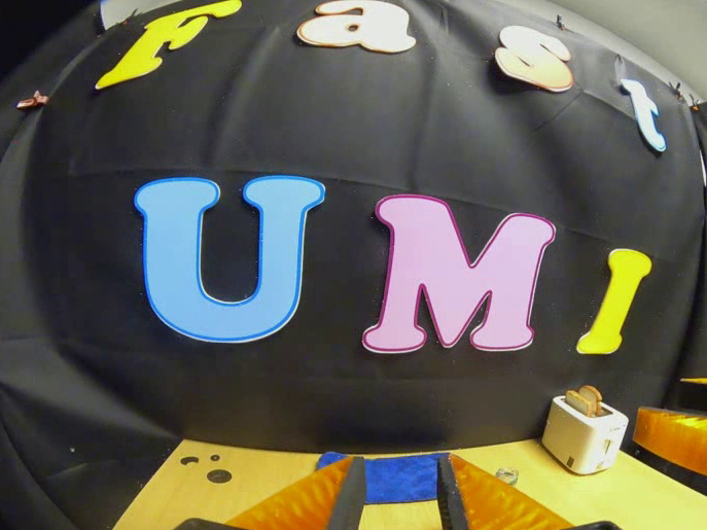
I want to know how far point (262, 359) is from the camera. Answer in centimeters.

55.6 cm.

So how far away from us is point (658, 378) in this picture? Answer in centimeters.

57.9 cm.

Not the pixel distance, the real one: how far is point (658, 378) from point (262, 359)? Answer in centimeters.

101.4 cm.

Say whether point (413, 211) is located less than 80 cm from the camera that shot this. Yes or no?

Yes.

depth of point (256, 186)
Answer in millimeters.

521 mm.

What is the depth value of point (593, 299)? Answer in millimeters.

575 mm.

